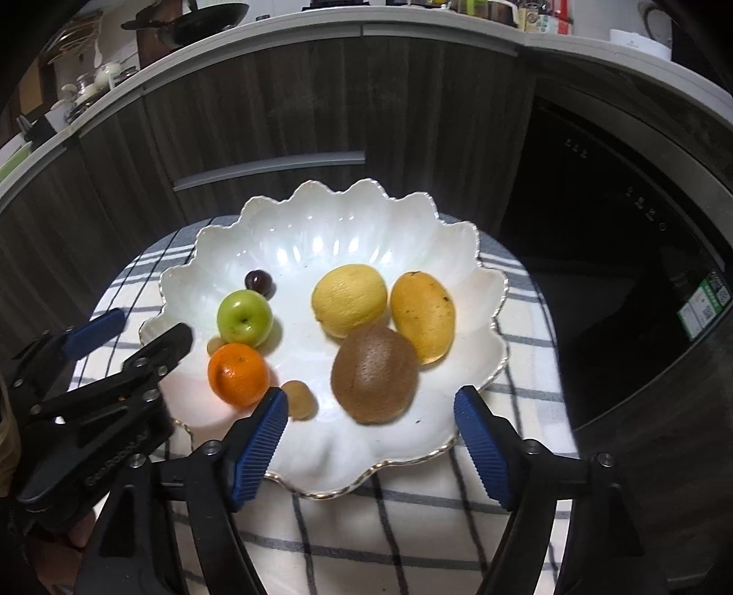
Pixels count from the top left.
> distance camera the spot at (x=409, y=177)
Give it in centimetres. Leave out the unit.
68.6
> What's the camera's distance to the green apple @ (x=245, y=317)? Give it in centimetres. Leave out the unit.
20.5
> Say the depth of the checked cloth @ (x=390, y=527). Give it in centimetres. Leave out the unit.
15.3
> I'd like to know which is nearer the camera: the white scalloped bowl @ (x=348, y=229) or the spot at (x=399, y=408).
spot at (x=399, y=408)
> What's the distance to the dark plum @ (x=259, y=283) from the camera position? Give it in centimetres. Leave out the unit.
25.1
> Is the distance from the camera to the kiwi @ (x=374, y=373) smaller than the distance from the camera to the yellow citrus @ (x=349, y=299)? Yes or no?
Yes.
